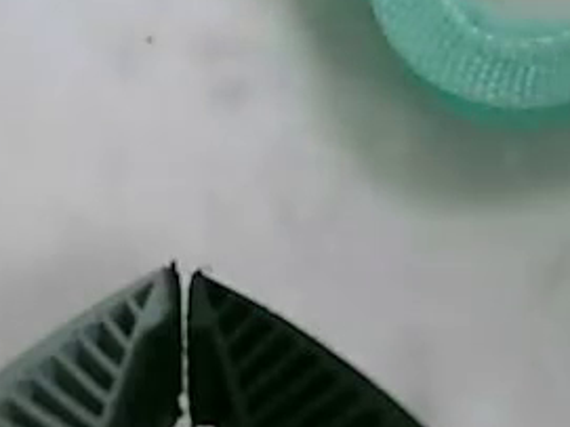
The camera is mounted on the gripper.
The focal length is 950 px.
Prompt: Please determine how far apart the spot at pixel (x=205, y=409) and the spot at pixel (x=131, y=238) are.
Options: 74 mm | 11 mm | 39 mm | 21 mm
Response: 39 mm

Prompt: Please determine how far apart the spot at pixel (x=358, y=301) and the spot at pixel (x=499, y=171) are. In millimeters, please. Roughly is fine.
Response: 29 mm

Prompt: Please determine how far apart the spot at pixel (x=306, y=409) and the spot at pixel (x=91, y=190) are.
Options: 30 mm | 62 mm | 129 mm
Response: 62 mm

Prompt: For this image, is the camera closer to the spot at pixel (x=499, y=171) or not, when compared with the spot at pixel (x=306, y=409)?
Options: No | Yes
Response: No

Prompt: How much distance separates the camera from the spot at pixel (x=358, y=301)?
Options: 93 mm | 144 mm | 345 mm | 223 mm
Response: 144 mm

Prompt: How do the spot at pixel (x=91, y=190) and the spot at pixel (x=205, y=409) compare, which is closer to the camera?
Options: the spot at pixel (x=205, y=409) | the spot at pixel (x=91, y=190)
Response: the spot at pixel (x=205, y=409)

Prompt: camera to the spot at pixel (x=453, y=3) distance pls
Options: 245 mm | 135 mm
Response: 135 mm

